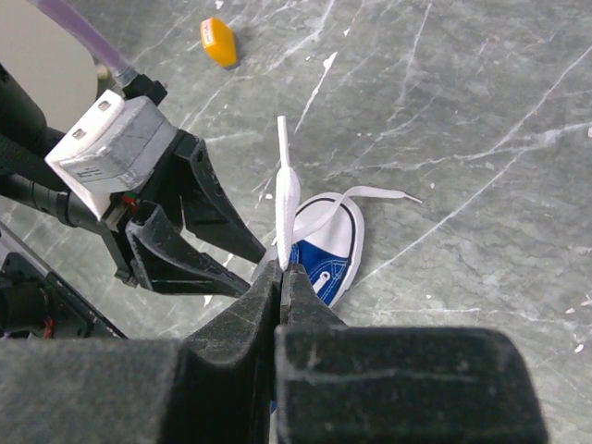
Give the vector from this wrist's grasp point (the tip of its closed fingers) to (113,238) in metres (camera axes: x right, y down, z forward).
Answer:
(-0.106, -0.008, 0.092)

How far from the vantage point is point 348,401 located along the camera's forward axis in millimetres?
30

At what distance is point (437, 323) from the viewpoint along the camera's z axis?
0.382 m

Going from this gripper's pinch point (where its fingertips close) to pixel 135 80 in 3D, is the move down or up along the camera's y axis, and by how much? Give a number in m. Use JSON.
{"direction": "up", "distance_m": 0.084}

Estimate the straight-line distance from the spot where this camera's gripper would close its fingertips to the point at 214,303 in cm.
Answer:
35.2

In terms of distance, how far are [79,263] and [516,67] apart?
0.586 m

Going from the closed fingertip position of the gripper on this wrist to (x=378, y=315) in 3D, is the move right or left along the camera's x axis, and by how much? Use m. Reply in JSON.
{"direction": "right", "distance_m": 0.087}

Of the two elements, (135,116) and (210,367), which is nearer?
(210,367)

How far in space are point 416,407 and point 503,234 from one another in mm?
382

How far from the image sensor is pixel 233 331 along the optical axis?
0.268 feet

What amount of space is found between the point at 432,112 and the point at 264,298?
352mm

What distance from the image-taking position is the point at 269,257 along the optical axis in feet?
1.093

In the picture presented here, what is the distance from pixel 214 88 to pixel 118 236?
31.2 cm

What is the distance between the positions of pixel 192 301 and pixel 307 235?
0.620 feet

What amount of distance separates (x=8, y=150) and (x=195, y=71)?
33.5cm

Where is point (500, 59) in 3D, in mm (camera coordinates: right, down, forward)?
(195, -155, 376)

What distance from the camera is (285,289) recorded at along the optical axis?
0.111m

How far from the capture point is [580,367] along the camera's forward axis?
1.102 feet

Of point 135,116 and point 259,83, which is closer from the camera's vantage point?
point 135,116

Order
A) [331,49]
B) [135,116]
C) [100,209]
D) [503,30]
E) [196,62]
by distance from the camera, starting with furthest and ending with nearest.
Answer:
1. [196,62]
2. [331,49]
3. [503,30]
4. [100,209]
5. [135,116]

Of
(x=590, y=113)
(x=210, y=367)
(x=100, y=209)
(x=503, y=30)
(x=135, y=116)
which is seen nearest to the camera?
(x=210, y=367)

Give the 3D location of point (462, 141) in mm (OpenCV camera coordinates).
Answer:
(161, -77, 384)

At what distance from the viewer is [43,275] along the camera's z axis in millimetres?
594

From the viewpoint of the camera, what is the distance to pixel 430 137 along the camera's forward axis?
1.299ft

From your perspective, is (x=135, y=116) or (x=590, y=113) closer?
(x=135, y=116)

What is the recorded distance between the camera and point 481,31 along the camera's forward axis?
1.259ft

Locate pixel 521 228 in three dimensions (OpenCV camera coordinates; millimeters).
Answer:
(205, 6, 360)
